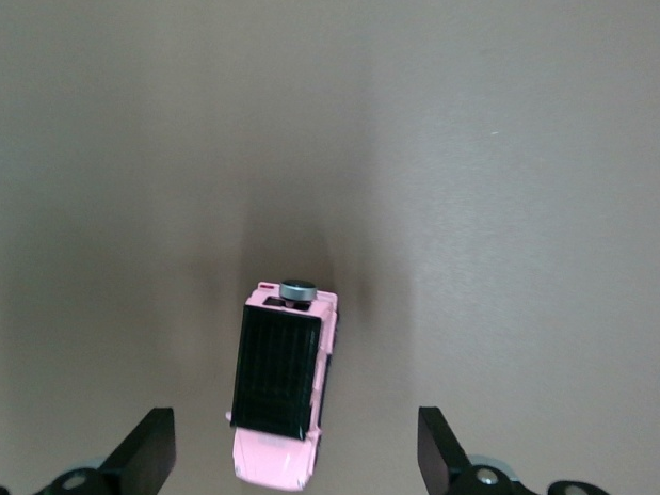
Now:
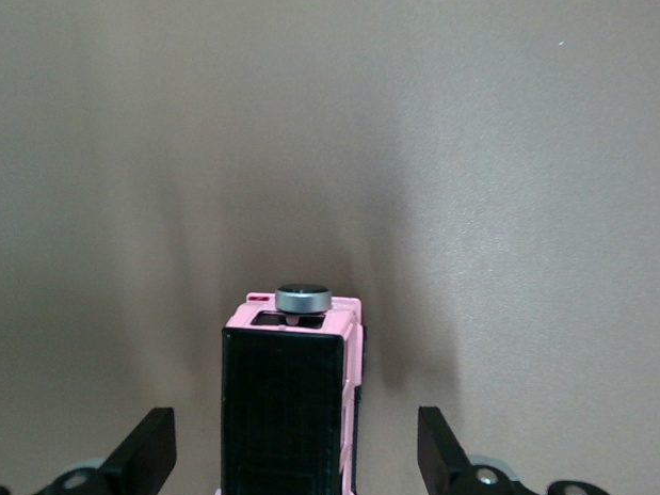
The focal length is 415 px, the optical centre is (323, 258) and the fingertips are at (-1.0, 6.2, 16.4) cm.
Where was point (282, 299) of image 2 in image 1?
[283, 289]
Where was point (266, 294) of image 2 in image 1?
[272, 284]
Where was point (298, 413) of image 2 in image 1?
[288, 365]
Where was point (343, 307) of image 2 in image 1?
[324, 299]
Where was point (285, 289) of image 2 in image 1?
[286, 283]
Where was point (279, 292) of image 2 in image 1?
[282, 284]
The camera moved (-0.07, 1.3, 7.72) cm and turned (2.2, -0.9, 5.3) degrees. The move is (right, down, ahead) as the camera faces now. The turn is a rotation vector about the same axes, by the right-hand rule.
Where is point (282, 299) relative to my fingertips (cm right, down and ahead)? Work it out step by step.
Same point in image 1: (283, 289)
Lens distortion: small, but the point shifts too little to triangulate reliably
Depth ≈ 15.5 cm
Right of the camera = (x − centre x) × depth ÷ focal length = (282 − 323) × 15.5 ÷ 415 = -1.5 cm
Down from the camera = (y − centre y) × depth ÷ focal length = (299 − 258) × 15.5 ÷ 415 = 1.5 cm
From the fingertips = (right, down, depth) − fingertips = (-1.5, 1.5, 15.5) − (-1.0, 6.2, 16.4) = (-0.5, -4.7, -0.9) cm
Would closing now pinch that exact spot? no
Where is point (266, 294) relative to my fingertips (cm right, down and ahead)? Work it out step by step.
Same point in image 1: (272, 284)
Lens distortion: small
Without the rotation = (272, 284) rotated by (-2.2, 0.9, -5.3) degrees = (282, 304)
Parallax in x = 282 − 266 = 16 px
Pixels from centre = 282 − 323 = -41 px
Depth = (focal length × move right − pixels from centre × move ahead) ÷ parallax = (415 × (-0.07) − (-41) × 7.72) ÷ 16 = (-29.05 − (-316.52)) ÷ 16 = 287.47 ÷ 16 = 18.0 cm
Right of the camera = (x − centre x) × depth ÷ focal length = (266 − 323) × 18.0 ÷ 415 = -2.5 cm
Down from the camera = (y − centre y) × depth ÷ focal length = (294 − 258) × 18.0 ÷ 415 = 1.6 cm
From the fingertips = (right, down, depth) − fingertips = (-2.5, 1.6, 18.0) − (-1.0, 6.2, 16.4) = (-1.5, -4.6, 1.6) cm
Would closing now pinch that exact spot? no
